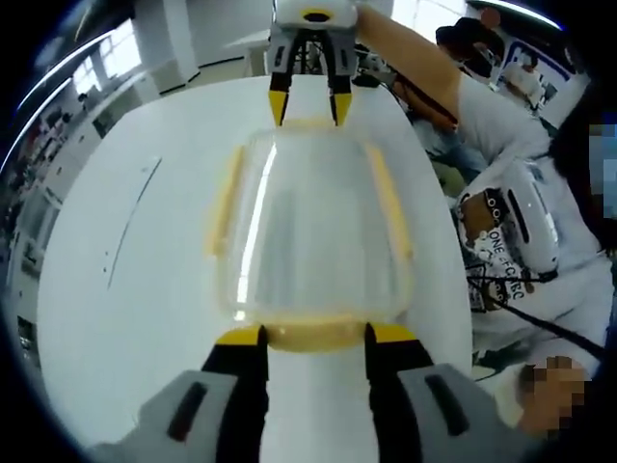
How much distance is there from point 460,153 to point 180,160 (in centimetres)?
114.8

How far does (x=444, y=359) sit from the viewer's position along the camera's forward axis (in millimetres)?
180

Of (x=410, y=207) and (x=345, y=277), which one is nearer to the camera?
(x=345, y=277)

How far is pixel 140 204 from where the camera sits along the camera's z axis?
0.28 metres

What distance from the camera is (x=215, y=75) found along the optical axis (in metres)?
2.42

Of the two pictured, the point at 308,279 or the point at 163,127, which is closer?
the point at 308,279

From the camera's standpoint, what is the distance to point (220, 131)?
1.233 feet

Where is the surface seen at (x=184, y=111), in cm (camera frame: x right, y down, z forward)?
(-39.4, -36.5, 45.0)

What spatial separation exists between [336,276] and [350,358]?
0.10m

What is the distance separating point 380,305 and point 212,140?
42.4 centimetres

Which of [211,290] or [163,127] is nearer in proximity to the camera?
[211,290]

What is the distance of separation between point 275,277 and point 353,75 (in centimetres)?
24.7

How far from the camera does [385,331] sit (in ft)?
0.30

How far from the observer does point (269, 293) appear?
0.21m

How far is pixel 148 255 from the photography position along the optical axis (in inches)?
9.31

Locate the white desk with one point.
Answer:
(125, 289)

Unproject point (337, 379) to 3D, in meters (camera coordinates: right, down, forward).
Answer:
(0.027, 0.162, 0.177)

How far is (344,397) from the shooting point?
0.543 ft

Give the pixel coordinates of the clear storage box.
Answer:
[310, 240]
